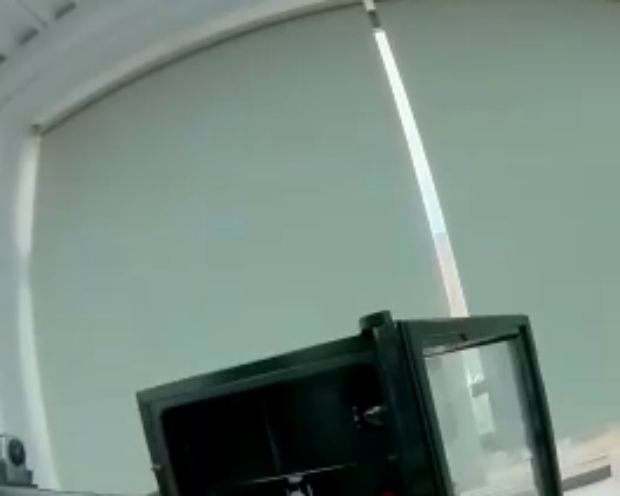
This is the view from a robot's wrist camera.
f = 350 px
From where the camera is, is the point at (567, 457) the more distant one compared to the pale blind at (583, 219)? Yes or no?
No.

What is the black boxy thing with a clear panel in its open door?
It looks like a small black cabinet or mini fridge with a glass door.

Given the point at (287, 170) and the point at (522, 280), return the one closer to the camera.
The point at (522, 280).

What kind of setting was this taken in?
It is indoors, in front of a large window covered by blinds.

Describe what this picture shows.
A black cabinet with its glass-paned door swung open stands in front of large grey-green window blinds, with a strip of daylight showing between them.

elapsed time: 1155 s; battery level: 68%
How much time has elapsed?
The elapsed time is 1155 s.

